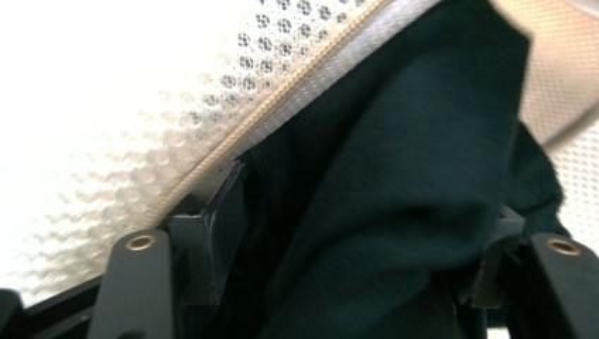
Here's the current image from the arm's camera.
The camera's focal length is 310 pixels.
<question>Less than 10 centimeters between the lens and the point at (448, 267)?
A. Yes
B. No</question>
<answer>A</answer>
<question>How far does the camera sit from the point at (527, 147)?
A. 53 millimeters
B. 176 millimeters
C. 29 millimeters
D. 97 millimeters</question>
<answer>D</answer>
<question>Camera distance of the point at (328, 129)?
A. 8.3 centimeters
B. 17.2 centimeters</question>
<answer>A</answer>
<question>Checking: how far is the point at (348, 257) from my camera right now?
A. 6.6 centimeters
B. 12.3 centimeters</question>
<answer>A</answer>
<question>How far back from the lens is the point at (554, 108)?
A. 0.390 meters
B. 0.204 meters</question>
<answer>B</answer>
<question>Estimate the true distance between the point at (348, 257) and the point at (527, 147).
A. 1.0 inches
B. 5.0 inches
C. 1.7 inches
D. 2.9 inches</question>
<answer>D</answer>
